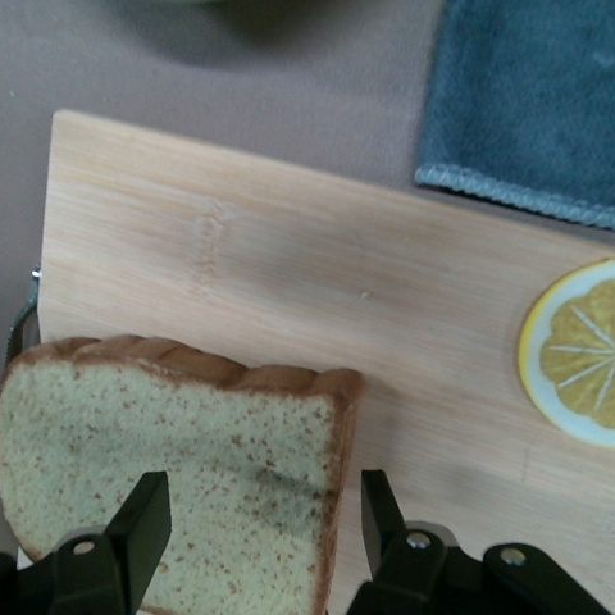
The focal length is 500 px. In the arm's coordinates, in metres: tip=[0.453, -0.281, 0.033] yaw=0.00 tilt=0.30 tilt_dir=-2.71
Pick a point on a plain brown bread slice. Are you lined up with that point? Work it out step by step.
Plain brown bread slice: pixel (250, 442)
Spot straight below the gripper: (270, 479)
Offset right in the image ≈ -0.007 m
Offset up in the image ≈ 0.013 m
Image right, in the arm's axes = (cos(yaw), sin(yaw)) = (cos(0.00), sin(0.00)) = (1.000, 0.000)
Image up, in the arm's axes = (-sin(yaw), cos(yaw)) = (0.000, 1.000)
Move = offset right × image right + offset up × image up = -0.007 × (1.000, 0.000) + 0.013 × (0.000, 1.000) = (-0.007, 0.013) m
Target = tip + move = (0.453, -0.281) + (-0.007, 0.013) = (0.446, -0.268) m
Distance to move = √((-0.007)² + 0.013²) = 0.015 m
Lined up (within 0.02 m)? 0.015 < 0.02, so yes
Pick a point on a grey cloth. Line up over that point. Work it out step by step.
Grey cloth: pixel (566, 105)
Spot straight below the gripper: (270, 479)
Offset right in the image ≈ 0.086 m
Offset up in the image ≈ 0.119 m
Image right, in the arm's axes = (cos(yaw), sin(yaw)) = (cos(0.00), sin(0.00)) = (1.000, 0.000)
Image up, in the arm's axes = (-sin(yaw), cos(yaw)) = (0.000, 1.000)
Move = offset right × image right + offset up × image up = 0.086 × (1.000, 0.000) + 0.119 × (0.000, 1.000) = (0.086, 0.119) m
Target = tip + move = (0.453, -0.281) + (0.086, 0.119) = (0.539, -0.162) m
Distance to move = √(0.086² + 0.119²) = 0.147 m
Already lined up (within 0.02 m)? 0.147 ≥ 0.02, so no
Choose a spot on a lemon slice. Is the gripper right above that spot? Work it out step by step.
Lemon slice: pixel (611, 340)
Spot straight below the gripper: (270, 479)
Offset right in the image ≈ 0.102 m
Offset up in the image ≈ 0.052 m
Image right, in the arm's axes = (cos(yaw), sin(yaw)) = (cos(0.00), sin(0.00)) = (1.000, 0.000)
Image up, in the arm's axes = (-sin(yaw), cos(yaw)) = (0.000, 1.000)
Move = offset right × image right + offset up × image up = 0.102 × (1.000, 0.000) + 0.052 × (0.000, 1.000) = (0.102, 0.052) m
Target = tip + move = (0.453, -0.281) + (0.102, 0.052) = (0.555, -0.229) m
Distance to move = √(0.102² + 0.052²) = 0.114 m
Lined up (within 0.02 m)? 0.114 ≥ 0.02, so no
